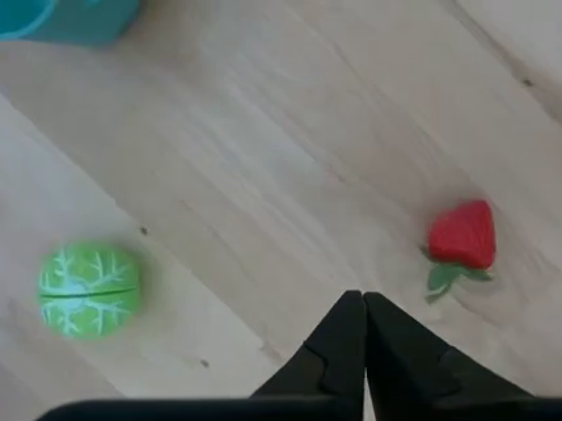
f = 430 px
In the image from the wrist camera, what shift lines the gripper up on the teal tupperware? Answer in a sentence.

Jog 11.2 centimetres left and 8.1 centimetres up.

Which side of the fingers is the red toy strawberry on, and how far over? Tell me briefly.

Just about 4.9 centimetres right.

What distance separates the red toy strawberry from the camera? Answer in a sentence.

I'd say 19.2 centimetres.

